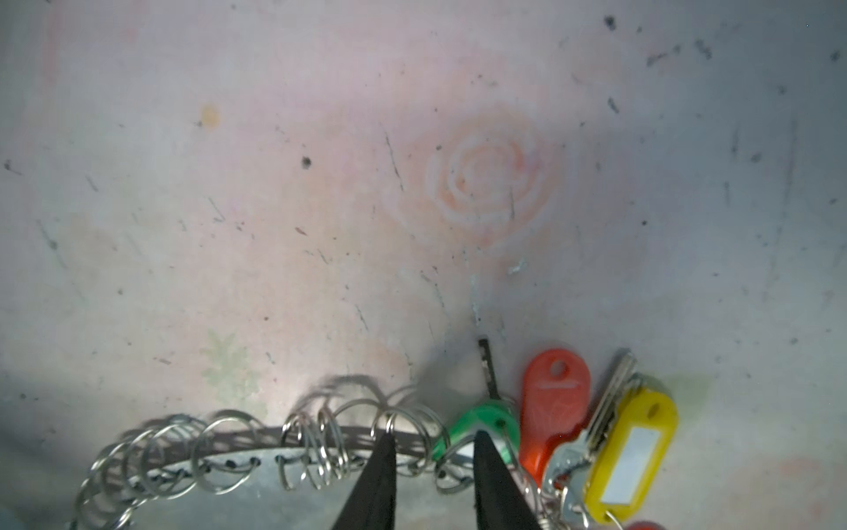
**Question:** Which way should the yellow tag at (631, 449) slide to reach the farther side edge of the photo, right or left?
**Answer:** Left

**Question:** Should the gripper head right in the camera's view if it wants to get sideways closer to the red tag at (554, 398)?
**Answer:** Yes

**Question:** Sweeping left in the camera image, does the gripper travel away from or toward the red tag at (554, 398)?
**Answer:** Away from

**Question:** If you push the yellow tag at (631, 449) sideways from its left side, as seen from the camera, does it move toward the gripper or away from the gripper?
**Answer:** Away from the gripper

